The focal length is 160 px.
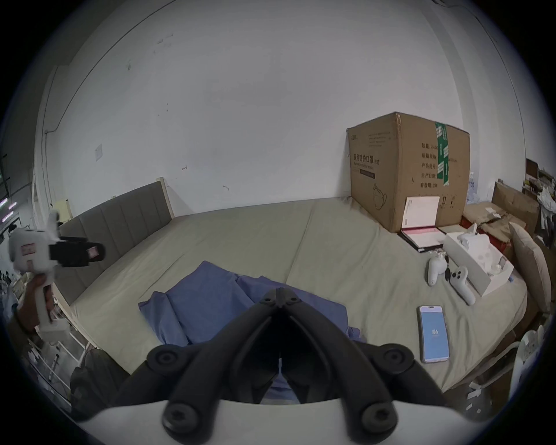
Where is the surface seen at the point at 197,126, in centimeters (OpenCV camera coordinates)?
(-60.8, -72.9, 101.2)

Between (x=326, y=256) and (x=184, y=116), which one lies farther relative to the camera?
(x=184, y=116)

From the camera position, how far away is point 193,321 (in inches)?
12.90

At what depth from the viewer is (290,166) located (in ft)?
3.641

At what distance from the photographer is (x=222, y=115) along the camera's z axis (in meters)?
0.977

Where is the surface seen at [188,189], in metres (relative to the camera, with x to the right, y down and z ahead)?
(-0.740, -0.274, 1.224)

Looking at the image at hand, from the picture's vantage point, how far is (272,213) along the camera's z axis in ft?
3.251

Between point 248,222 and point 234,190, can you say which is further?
point 234,190

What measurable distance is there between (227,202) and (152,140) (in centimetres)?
93.0

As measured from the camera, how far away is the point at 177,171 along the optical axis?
3.815 feet

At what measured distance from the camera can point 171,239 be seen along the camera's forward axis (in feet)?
2.752

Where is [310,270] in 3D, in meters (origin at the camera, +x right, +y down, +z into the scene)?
(0.100, 0.144, 0.478)

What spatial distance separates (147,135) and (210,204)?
920 mm

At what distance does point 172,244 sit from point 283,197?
0.810 metres

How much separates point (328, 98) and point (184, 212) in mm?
1461

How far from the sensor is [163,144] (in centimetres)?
106.7

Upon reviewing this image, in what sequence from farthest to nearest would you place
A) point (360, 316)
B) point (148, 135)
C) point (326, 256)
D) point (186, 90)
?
point (148, 135) → point (186, 90) → point (326, 256) → point (360, 316)

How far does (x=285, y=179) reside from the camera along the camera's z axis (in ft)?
3.772

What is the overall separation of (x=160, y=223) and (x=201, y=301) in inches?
41.99

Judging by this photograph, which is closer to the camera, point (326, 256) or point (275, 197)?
point (326, 256)

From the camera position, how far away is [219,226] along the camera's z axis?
0.914 m

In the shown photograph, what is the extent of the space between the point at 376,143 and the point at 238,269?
31.50 inches

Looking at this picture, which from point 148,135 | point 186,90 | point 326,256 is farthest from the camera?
point 148,135
